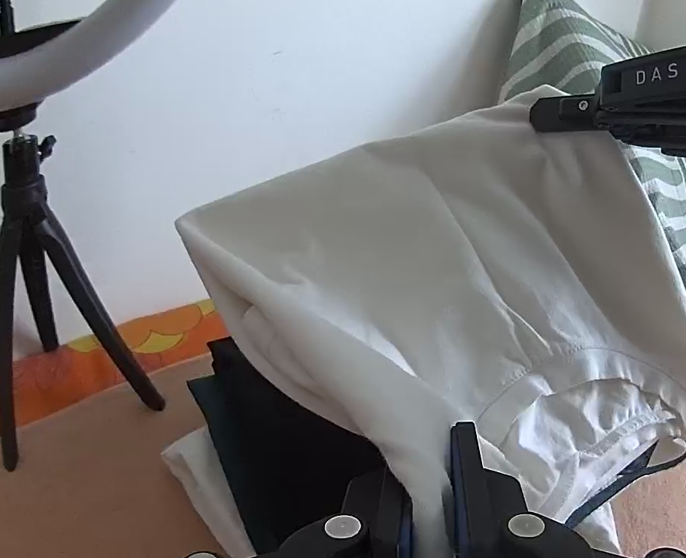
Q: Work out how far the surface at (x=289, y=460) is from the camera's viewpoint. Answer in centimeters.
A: 20.5 cm
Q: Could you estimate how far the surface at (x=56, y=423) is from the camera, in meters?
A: 0.280 m
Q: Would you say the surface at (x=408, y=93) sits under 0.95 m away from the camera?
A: yes
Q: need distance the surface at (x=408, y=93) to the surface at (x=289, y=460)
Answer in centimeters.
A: 42.3 cm
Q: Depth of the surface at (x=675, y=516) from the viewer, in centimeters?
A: 23.9 cm
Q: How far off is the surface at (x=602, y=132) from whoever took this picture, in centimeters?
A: 19.8 cm
